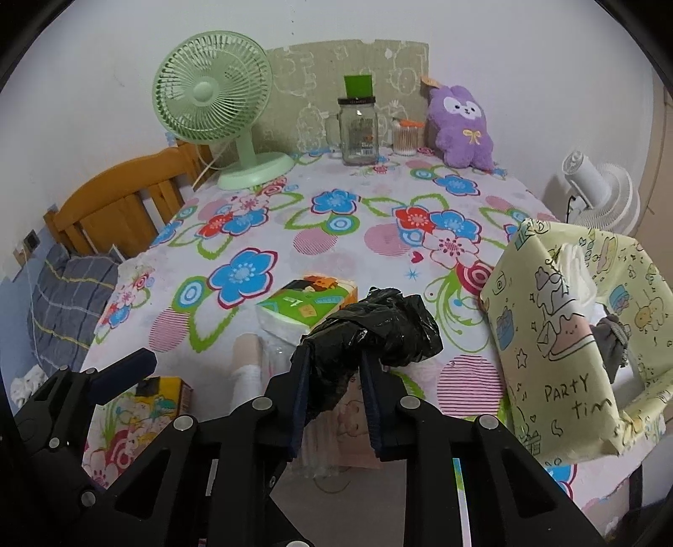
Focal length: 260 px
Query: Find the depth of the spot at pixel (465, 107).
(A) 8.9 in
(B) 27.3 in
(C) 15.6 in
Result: (C) 15.6 in
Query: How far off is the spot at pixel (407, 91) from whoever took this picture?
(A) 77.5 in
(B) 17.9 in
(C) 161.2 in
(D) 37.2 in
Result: (B) 17.9 in
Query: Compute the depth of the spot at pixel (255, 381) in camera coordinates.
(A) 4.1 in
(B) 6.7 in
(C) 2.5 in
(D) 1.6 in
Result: (B) 6.7 in
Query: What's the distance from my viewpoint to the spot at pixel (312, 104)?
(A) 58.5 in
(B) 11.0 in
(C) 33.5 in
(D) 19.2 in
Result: (D) 19.2 in
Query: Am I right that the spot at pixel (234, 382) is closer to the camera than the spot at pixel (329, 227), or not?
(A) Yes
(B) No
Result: (A) Yes
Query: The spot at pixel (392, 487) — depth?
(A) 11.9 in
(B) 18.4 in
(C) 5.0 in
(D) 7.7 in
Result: (C) 5.0 in
